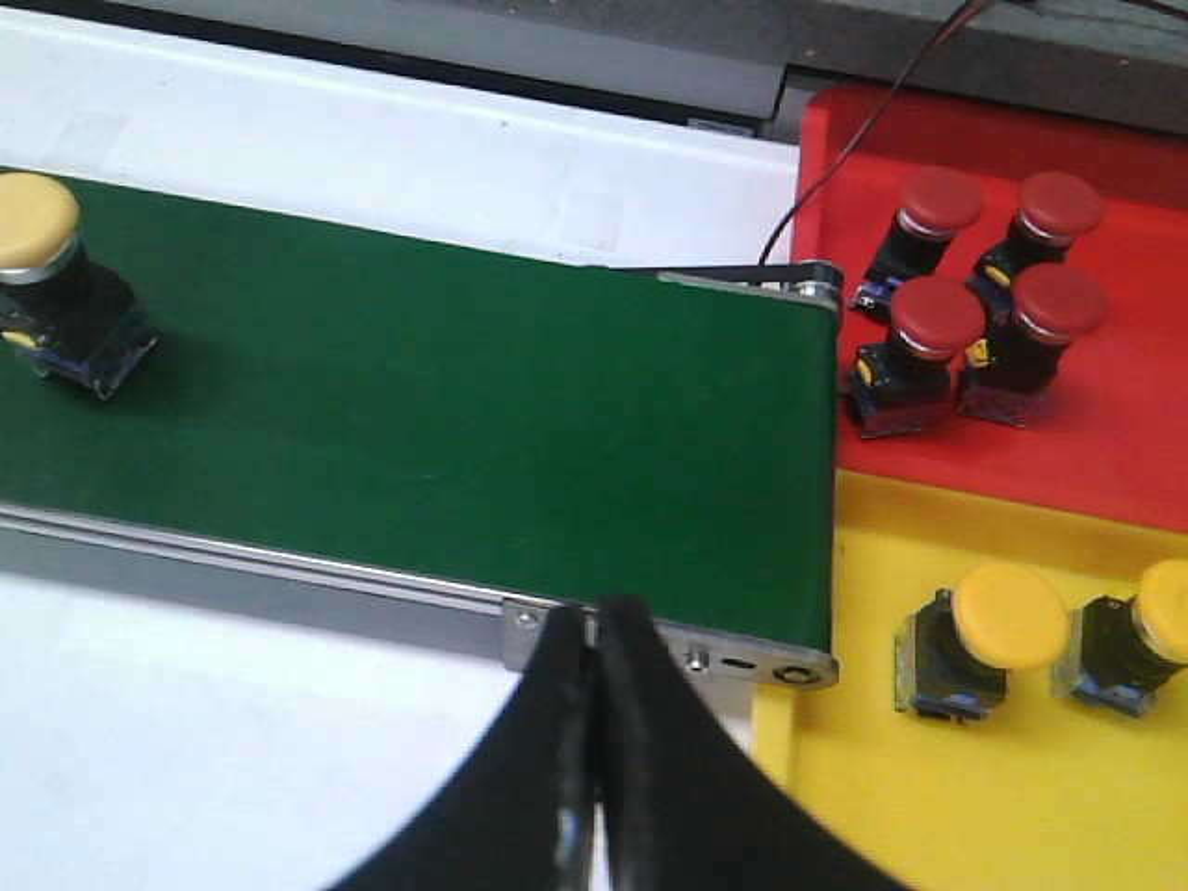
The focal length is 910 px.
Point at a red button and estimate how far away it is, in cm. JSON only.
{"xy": [938, 195], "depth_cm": 40.7}
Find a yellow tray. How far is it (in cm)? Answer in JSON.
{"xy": [1058, 793], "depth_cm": 34.4}
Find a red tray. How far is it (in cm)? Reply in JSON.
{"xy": [1107, 453], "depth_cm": 42.8}
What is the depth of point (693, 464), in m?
0.33
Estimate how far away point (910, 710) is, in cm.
35.2
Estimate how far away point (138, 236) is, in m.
0.37
